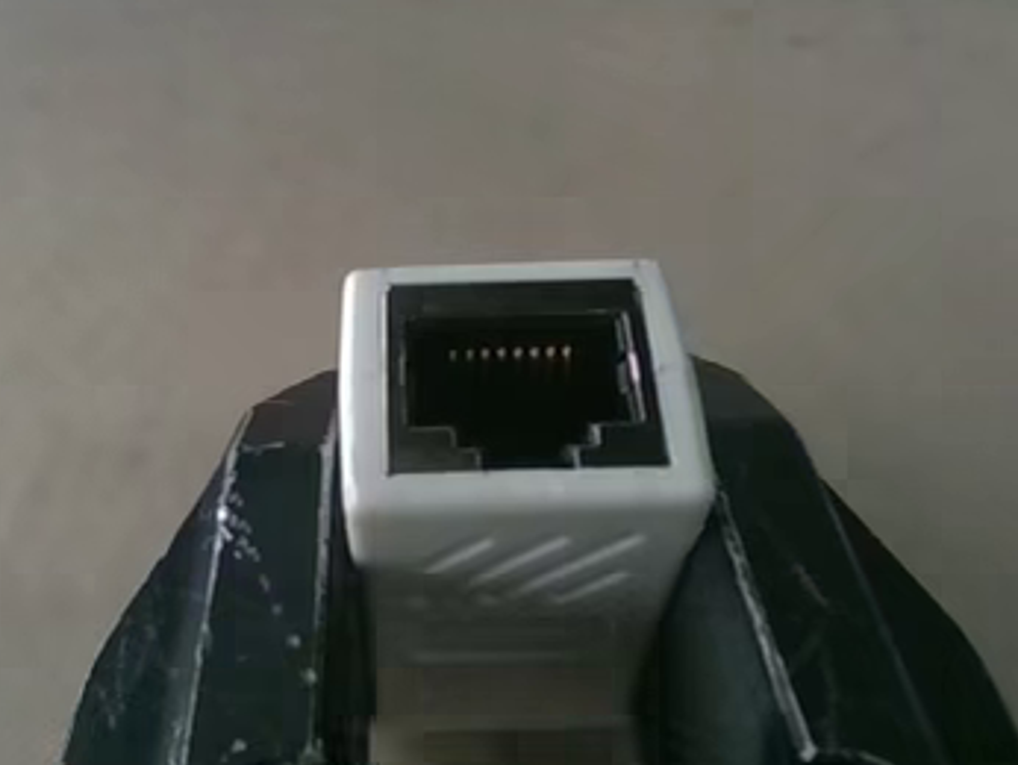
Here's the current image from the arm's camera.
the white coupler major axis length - 32 mm
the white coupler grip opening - 21 mm
